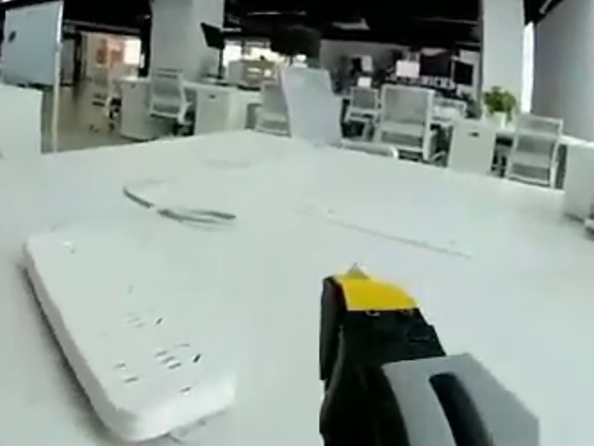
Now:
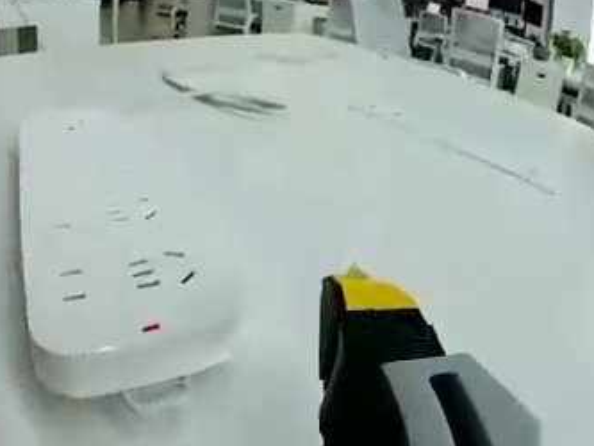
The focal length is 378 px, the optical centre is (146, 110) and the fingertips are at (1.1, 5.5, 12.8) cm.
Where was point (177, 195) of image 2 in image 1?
[175, 301]
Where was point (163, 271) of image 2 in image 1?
[180, 356]
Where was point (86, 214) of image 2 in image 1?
[115, 323]
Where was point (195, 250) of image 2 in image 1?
[199, 340]
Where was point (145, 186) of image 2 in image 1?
[149, 295]
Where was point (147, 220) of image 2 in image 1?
[158, 324]
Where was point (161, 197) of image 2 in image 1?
[164, 304]
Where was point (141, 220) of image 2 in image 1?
[154, 324]
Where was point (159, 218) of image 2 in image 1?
[167, 321]
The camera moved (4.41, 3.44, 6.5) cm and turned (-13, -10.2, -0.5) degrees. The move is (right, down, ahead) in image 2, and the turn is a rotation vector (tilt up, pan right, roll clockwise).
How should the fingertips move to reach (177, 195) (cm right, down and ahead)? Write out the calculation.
Match in image 1: (175, 301)
Lens distortion: noticeable, but triangulation still works here
Without the rotation = (175, 301) rotated by (13, 10.2, 0.5) degrees = (238, 207)
Shift in x = 238 - 177 = 61 px
Pixels from centre = 238 - 146 = 92 px
Depth = (focal length * move right - pixels from centre * move ahead) / shift = (378 * 4.41 - 92 * 6.5) / 61 = (1666.98 - 598) / 61 = 1068.98 / 61 = 17.5 cm
Right of the camera = (x - centre x) * depth / focal length = (177 - 146) * 17.5 / 378 = 1.4 cm
Down from the camera = (y - centre y) * depth / focal length = (195 - 110) * 17.5 / 378 = 3.9 cm
Offset = (right, down, depth) - fingertips = (1.4, 3.9, 17.5) - (1.1, 5.5, 12.8) = (0.3, -1.6, 4.7) cm
Between the fingers? no
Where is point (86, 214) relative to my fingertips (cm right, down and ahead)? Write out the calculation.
Match in image 1: (115, 323)
Lens distortion: noticeable, but triangulation still works here
Without the rotation = (115, 323) rotated by (13, 10.2, 0.5) degrees = (181, 221)
Shift in x = 181 - 86 = 95 px
Pixels from centre = 181 - 146 = 35 px
Depth = (focal length * move right - pixels from centre * move ahead) / shift = (378 * 4.41 - 35 * 6.5) / 95 = (1666.98 - 227.5) / 95 = 1439.48 / 95 = 15.2 cm
Right of the camera = (x - centre x) * depth / focal length = (86 - 146) * 15.2 / 378 = -2.4 cm
Down from the camera = (y - centre y) * depth / focal length = (214 - 110) * 15.2 / 378 = 4.2 cm
Offset = (right, down, depth) - fingertips = (-2.4, 4.2, 15.2) - (1.1, 5.5, 12.8) = (-3.5, -1.3, 2.4) cm
Between the fingers? no
